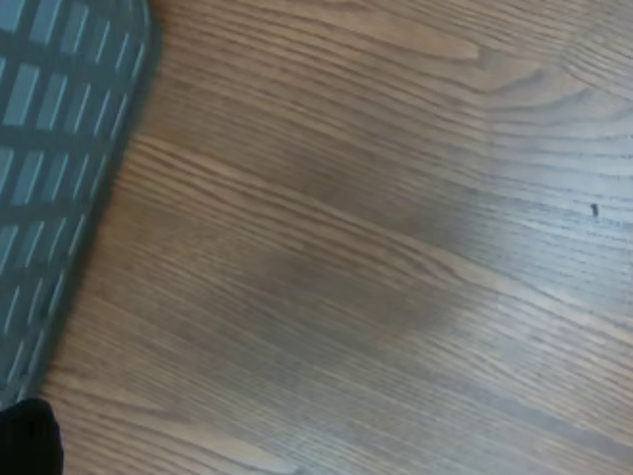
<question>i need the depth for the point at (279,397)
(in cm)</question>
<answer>40.5 cm</answer>
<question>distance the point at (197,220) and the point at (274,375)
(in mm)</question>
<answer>111 mm</answer>
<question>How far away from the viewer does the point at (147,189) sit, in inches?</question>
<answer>16.4 in</answer>
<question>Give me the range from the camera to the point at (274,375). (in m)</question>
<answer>0.405 m</answer>
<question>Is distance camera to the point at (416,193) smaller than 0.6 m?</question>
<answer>yes</answer>
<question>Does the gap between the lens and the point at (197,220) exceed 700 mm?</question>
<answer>no</answer>
